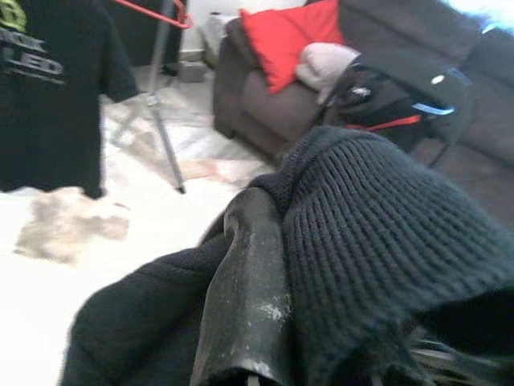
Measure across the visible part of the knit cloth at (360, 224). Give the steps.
True size ~ 5.1 cm
Edge pixels: (310, 133), (411, 317)
Size in pixels = sqrt((411 - 310)**2 + (317 - 133)**2) = 210 px
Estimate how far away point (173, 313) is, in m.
0.098
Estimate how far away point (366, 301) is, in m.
0.067
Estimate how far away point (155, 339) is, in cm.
9.8
